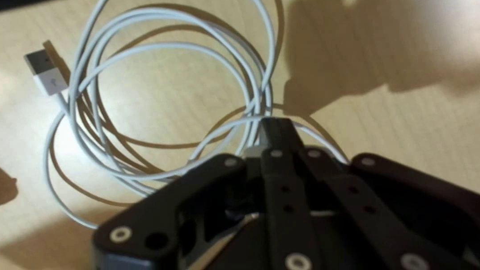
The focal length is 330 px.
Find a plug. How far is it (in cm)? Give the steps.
Pixel: (46, 73)
Endpoints: (35, 51), (56, 93)
Size in pixels = sqrt((56 - 35)**2 + (93 - 51)**2) = 47 px
Physical size ~ 2.6 cm
Depth = focal length * physical size / size in pixels = 330 * 2.6 / 47 = 18.3 cm
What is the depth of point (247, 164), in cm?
13.1
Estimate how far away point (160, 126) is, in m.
0.203
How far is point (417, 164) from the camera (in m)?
0.204
